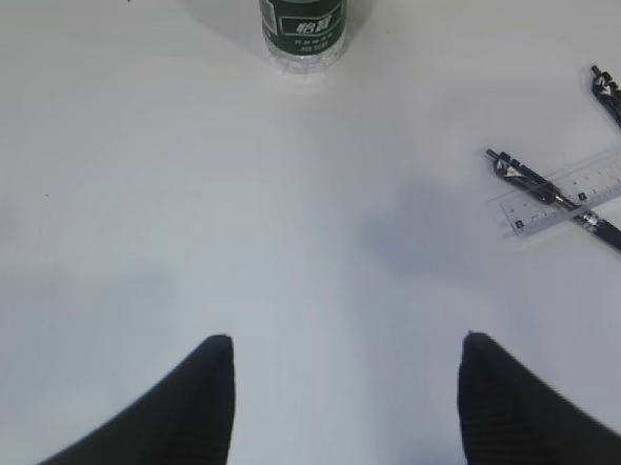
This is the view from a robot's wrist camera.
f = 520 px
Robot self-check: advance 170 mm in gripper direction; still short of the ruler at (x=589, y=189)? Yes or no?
yes
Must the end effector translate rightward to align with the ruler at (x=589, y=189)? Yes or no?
yes
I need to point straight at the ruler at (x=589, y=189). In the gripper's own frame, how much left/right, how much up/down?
179 mm right; 32 mm down
